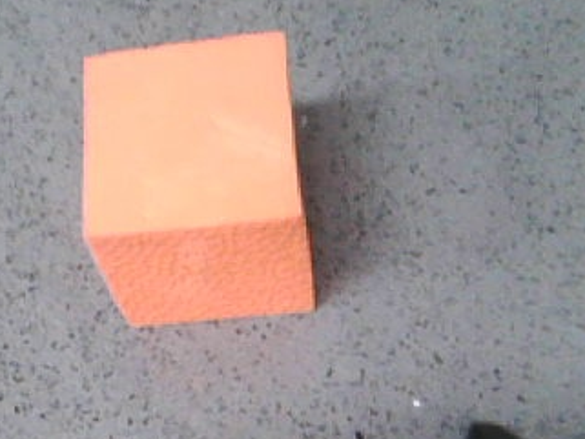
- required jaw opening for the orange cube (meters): 0.057
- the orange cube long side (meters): 0.083
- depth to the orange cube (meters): 0.232
